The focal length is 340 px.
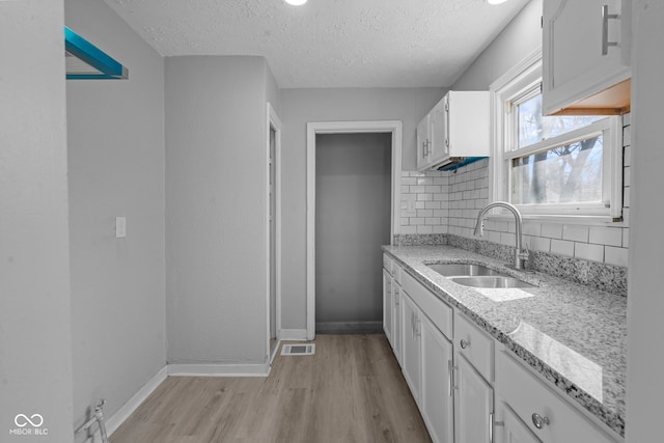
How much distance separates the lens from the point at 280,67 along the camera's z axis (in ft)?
9.36

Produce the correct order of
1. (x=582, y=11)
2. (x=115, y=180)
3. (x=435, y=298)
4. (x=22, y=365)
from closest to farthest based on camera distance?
1. (x=22, y=365)
2. (x=582, y=11)
3. (x=435, y=298)
4. (x=115, y=180)

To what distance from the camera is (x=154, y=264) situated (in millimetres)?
2498

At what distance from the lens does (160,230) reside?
8.48ft

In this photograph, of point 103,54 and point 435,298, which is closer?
point 103,54

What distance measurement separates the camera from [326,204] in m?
3.97

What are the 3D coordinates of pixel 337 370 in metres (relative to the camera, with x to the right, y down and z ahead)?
(0.05, 1.20, 2.72)

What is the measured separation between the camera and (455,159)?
250 cm

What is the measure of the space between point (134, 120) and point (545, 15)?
2298 mm

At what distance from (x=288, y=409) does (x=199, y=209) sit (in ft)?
5.19

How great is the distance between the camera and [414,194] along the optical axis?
3.33 meters

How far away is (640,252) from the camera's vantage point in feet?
1.31

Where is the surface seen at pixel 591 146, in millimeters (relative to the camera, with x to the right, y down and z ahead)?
(1212, -348, 1585)

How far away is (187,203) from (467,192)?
2.30 m

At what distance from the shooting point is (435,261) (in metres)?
2.32

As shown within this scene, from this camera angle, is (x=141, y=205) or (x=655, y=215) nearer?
(x=655, y=215)

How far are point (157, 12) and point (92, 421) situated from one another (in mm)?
2294

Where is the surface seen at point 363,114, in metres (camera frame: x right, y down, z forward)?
(0.31, -1.04, 3.31)

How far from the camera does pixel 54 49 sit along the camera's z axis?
0.60m

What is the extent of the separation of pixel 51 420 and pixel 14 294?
0.23 m

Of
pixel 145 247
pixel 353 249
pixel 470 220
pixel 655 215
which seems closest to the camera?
pixel 655 215

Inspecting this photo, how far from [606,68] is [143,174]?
8.15ft

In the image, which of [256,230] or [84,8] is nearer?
[84,8]
